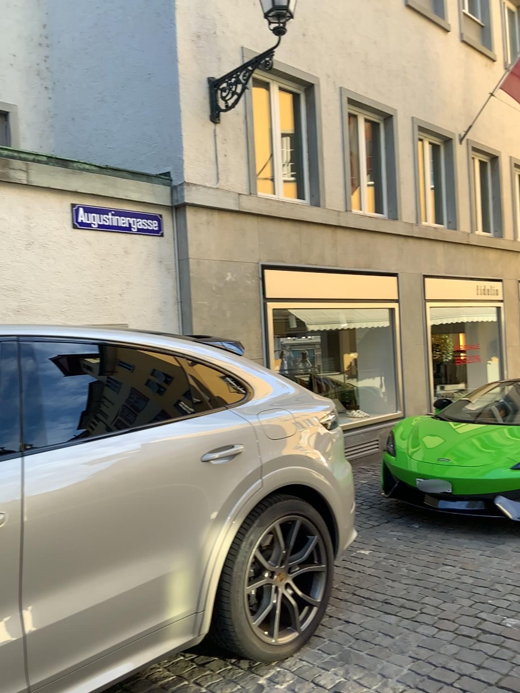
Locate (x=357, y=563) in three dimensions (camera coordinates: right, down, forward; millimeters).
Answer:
(654, 1487, 3836)

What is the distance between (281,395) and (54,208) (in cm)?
284

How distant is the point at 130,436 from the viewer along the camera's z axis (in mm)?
2258

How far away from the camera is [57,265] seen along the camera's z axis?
473 cm

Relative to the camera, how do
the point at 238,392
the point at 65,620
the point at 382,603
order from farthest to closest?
the point at 382,603
the point at 238,392
the point at 65,620

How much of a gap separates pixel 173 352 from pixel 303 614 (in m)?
1.42

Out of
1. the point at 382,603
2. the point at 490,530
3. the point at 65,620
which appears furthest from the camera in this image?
the point at 490,530

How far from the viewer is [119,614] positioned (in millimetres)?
2104

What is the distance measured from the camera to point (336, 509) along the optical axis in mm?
3027

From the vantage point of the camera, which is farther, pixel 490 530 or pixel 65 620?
pixel 490 530

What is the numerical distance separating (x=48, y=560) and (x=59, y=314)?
307cm

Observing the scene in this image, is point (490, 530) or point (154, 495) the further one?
point (490, 530)

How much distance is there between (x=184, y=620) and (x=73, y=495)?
76 centimetres

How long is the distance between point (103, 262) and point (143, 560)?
330 cm

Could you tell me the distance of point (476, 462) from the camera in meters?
4.50

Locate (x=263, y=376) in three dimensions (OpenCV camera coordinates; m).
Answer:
(0.02, 0.20, 3.04)

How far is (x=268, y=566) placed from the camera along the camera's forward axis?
2.75 metres

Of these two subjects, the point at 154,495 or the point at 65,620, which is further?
the point at 154,495

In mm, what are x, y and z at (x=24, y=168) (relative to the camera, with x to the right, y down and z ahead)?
(-1848, -1349, 4559)

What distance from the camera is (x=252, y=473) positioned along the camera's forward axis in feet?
8.51

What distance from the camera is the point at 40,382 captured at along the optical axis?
2125 millimetres

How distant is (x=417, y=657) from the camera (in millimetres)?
2617

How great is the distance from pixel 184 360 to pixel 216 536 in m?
0.82
